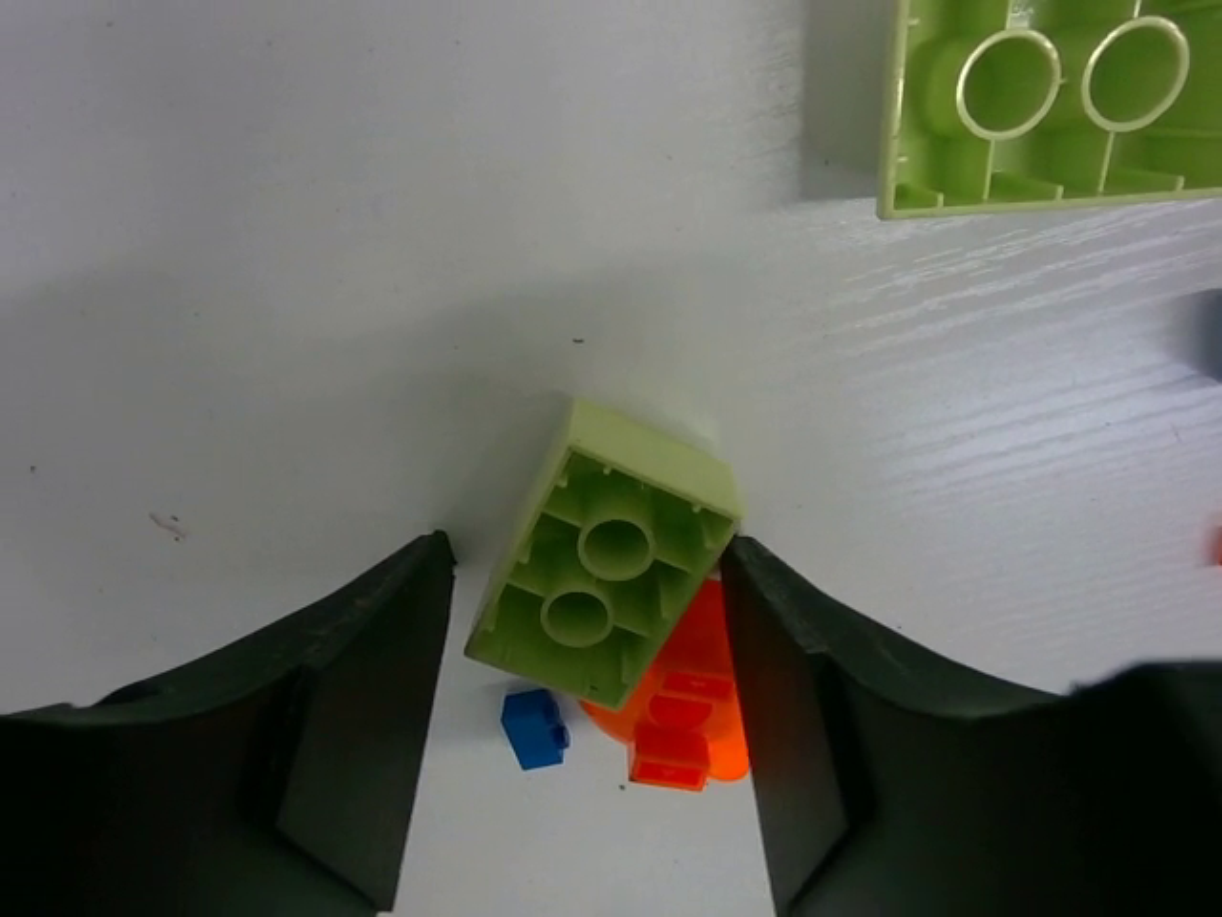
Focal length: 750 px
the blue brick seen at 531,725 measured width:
1 centimetre
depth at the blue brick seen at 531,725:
16 centimetres
